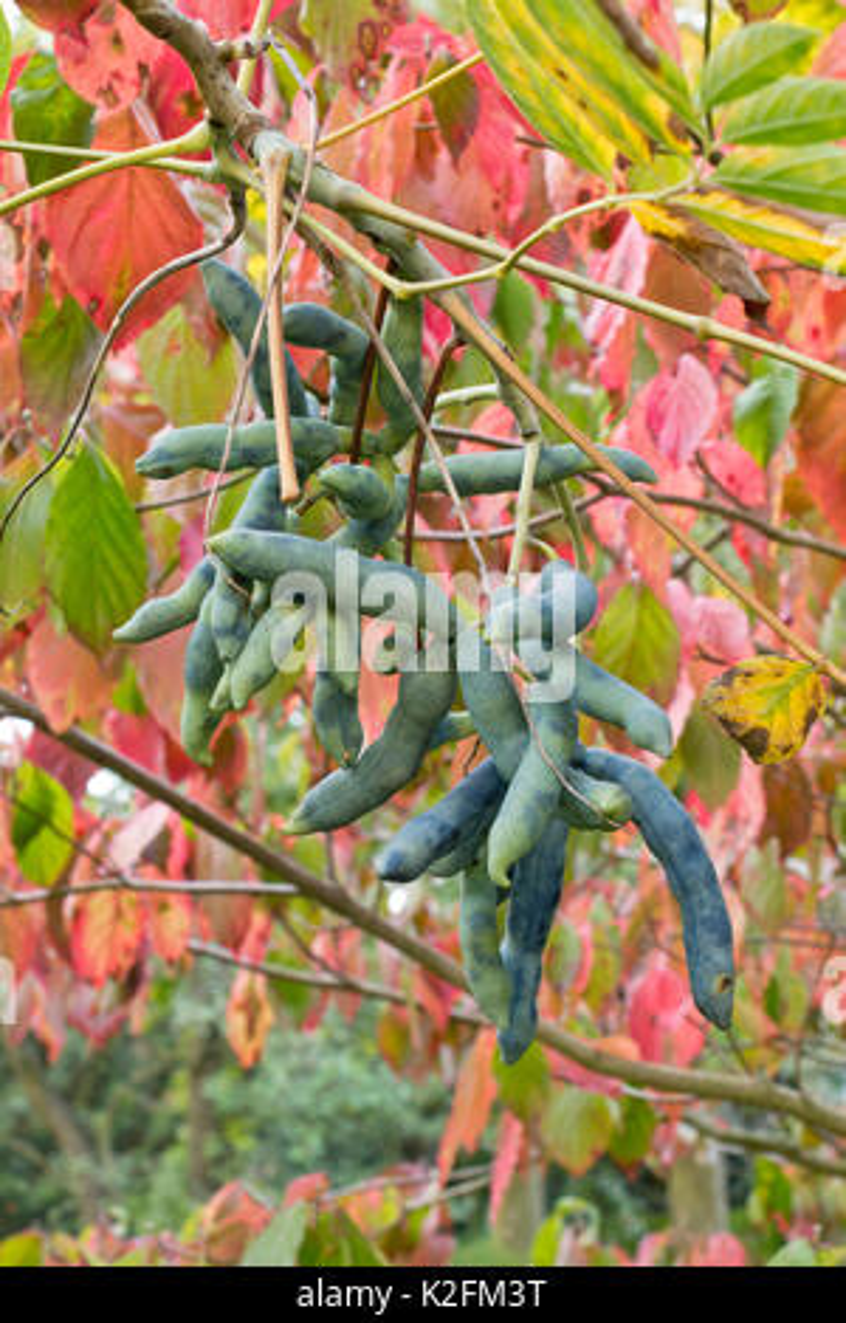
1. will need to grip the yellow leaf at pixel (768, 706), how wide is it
Around 1.6 inches, I'd say.
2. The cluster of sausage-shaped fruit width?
Maybe 6.3 inches.
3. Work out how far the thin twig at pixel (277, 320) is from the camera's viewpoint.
I'd say 26.0 inches.
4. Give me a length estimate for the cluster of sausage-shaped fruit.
Roughly 10.8 inches at its longest.
